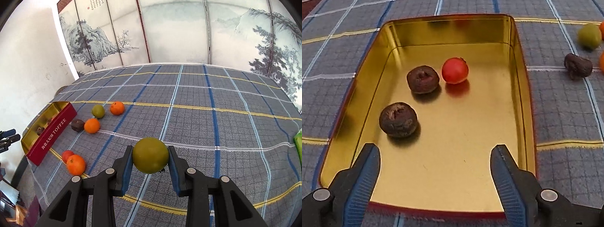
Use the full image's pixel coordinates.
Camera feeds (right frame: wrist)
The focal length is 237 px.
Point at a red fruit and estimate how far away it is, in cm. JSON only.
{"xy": [456, 70], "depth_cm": 26.5}
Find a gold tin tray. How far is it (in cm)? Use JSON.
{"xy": [459, 168], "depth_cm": 21.3}
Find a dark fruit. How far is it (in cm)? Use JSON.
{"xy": [579, 66], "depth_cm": 23.6}
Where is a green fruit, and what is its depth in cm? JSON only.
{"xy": [590, 36], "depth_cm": 26.8}
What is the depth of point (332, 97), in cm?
30.6
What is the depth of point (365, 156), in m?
0.10
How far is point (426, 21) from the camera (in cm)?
30.7
